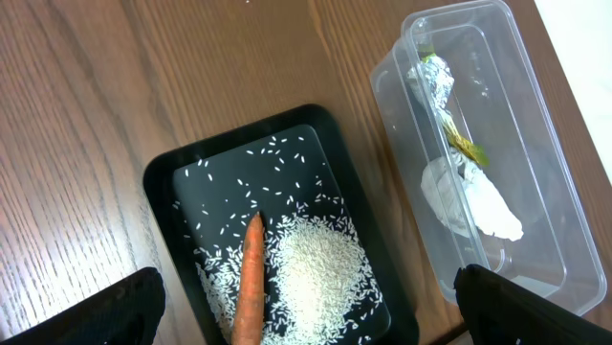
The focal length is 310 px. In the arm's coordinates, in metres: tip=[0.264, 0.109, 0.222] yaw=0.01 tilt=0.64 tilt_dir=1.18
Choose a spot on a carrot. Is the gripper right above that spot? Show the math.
Carrot: pixel (250, 310)
Spot straight below the gripper: (243, 232)
Error right in the image ≈ 0.006 m
Error up in the image ≈ -0.070 m
Image right, in the arm's axes = (cos(yaw), sin(yaw)) = (cos(0.01), sin(0.01)) = (1.000, 0.010)
Image up, in the arm's axes = (-sin(yaw), cos(yaw)) = (-0.010, 1.000)
Move = error right * image right + error up * image up = 0.006 * (1.000, 0.010) + (-0.070) * (-0.010, 1.000) = (0.007, -0.070) m
New position = tip + move = (0.264, 0.109) + (0.007, -0.070) = (0.271, 0.039) m
Length of the move = sqrt(0.007^2 + (-0.070)^2) = 0.070 m
Lined up (within 0.02 m)? 0.070 >= 0.02, so no
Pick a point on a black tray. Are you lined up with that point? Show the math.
Black tray: pixel (307, 124)
Spot straight below the gripper: (243, 232)
Error right in the image ≈ 0.063 m
Error up in the image ≈ 0.115 m
Image right, in the arm's axes = (cos(yaw), sin(yaw)) = (cos(0.01), sin(0.01)) = (1.000, 0.010)
Image up, in the arm's axes = (-sin(yaw), cos(yaw)) = (-0.010, 1.000)
Move = error right * image right + error up * image up = 0.063 * (1.000, 0.010) + 0.115 * (-0.010, 1.000) = (0.062, 0.116) m
New position = tip + move = (0.264, 0.109) + (0.062, 0.116) = (0.326, 0.225) m
Length of the move = sqrt(0.062^2 + 0.116^2) = 0.132 m
Lined up (within 0.02 m)? 0.132 >= 0.02, so no
